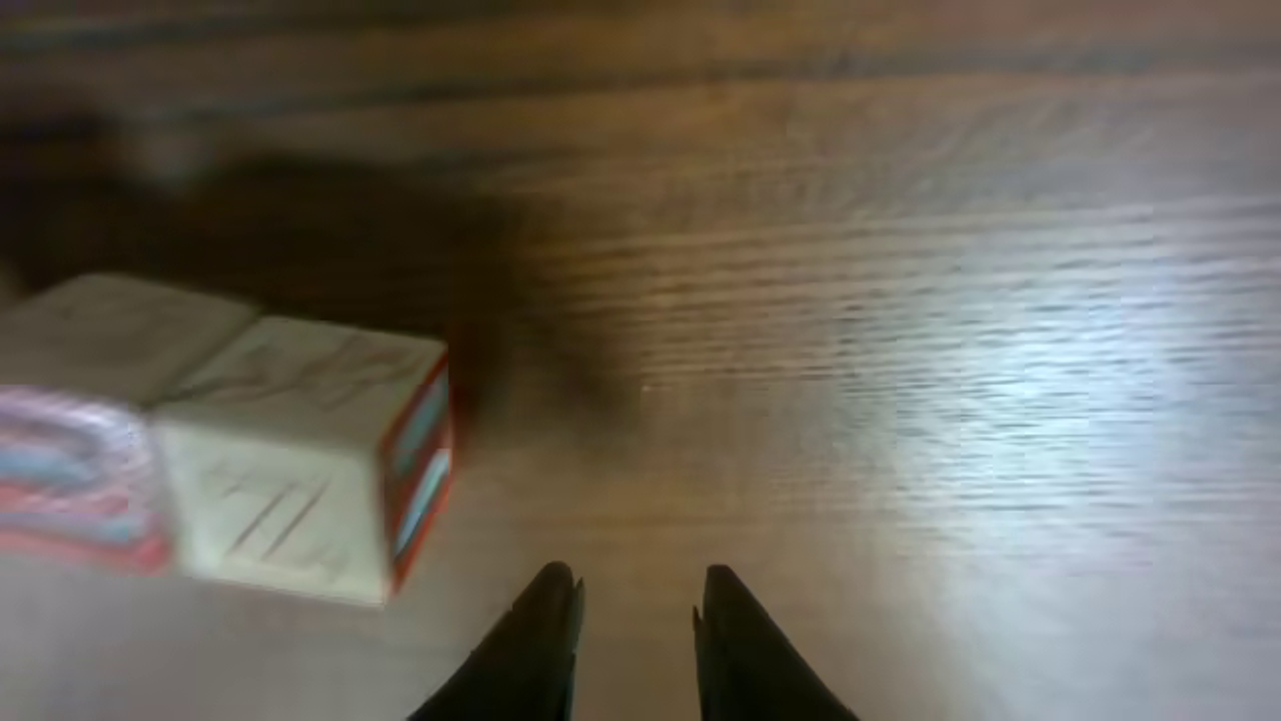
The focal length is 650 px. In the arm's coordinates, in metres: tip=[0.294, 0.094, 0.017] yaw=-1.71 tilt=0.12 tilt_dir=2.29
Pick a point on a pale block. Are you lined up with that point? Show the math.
Pale block: pixel (303, 479)
Going straight down, the gripper lands at: (646, 474)
Error right in the image ≈ -0.042 m
Error up in the image ≈ 0.023 m
Image right, in the arm's axes = (cos(yaw), sin(yaw)) = (cos(-1.71), sin(-1.71)) = (-0.139, -0.990)
Image up, in the arm's axes = (-sin(yaw), cos(yaw)) = (0.990, -0.139)
Move = error right × image right + error up × image up = -0.042 × (-0.139, -0.990) + 0.023 × (0.990, -0.139) = (0.029, 0.038) m
Target = tip + move = (0.294, 0.094) + (0.029, 0.038) = (0.323, 0.132) m
Distance to move = √(0.029² + 0.038²) = 0.048 m
Lined up (within 0.02 m)? 0.048 ≥ 0.02, so no
